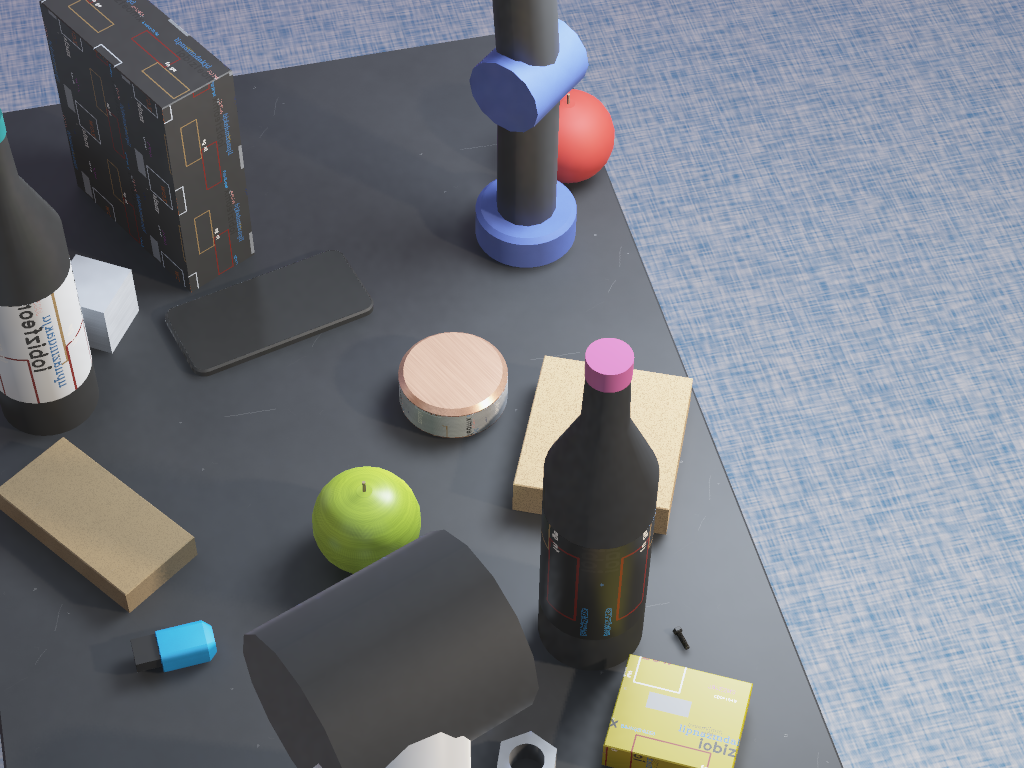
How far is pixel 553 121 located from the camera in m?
1.646

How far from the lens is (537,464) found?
1.570 metres

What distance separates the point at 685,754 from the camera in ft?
4.663

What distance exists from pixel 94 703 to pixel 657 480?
1.419 feet

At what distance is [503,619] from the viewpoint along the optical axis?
0.943m

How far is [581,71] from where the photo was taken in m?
1.628

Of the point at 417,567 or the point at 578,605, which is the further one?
the point at 578,605

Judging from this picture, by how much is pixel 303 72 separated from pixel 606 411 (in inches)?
27.65

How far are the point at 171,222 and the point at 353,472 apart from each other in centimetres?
29.0

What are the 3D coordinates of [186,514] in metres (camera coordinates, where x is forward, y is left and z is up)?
(1.578, 0.244, -0.098)

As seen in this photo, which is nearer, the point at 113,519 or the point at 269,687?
the point at 269,687

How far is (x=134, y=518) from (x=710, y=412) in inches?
49.37

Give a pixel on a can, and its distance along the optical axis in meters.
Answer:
(453, 384), 1.615 meters

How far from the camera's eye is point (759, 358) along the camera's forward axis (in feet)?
8.984

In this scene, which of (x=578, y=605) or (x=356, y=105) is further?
(x=356, y=105)

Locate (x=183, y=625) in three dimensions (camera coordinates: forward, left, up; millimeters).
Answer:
(1492, 233, -171)

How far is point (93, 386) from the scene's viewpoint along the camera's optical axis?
5.343 ft

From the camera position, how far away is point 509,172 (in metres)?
1.683
